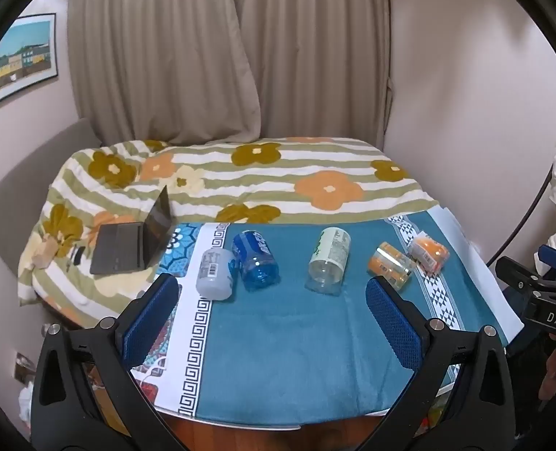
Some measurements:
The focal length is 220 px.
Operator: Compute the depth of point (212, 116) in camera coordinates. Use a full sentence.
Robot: The z-distance from the camera to point (212, 116) is 126.9 centimeters.
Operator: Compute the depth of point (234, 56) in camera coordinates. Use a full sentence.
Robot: The z-distance from the camera to point (234, 56) is 94.9 centimeters.
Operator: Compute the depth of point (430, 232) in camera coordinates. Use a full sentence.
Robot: The z-distance from the camera to point (430, 232) is 47.3 centimeters.
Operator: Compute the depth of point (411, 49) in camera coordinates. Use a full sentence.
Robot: The z-distance from the camera to point (411, 49) is 82.1 centimeters.
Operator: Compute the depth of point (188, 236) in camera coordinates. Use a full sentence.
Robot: The z-distance from the camera to point (188, 236) is 47.9 centimeters.
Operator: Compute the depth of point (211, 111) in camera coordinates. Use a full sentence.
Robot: The z-distance from the camera to point (211, 111) is 124.9 centimeters.
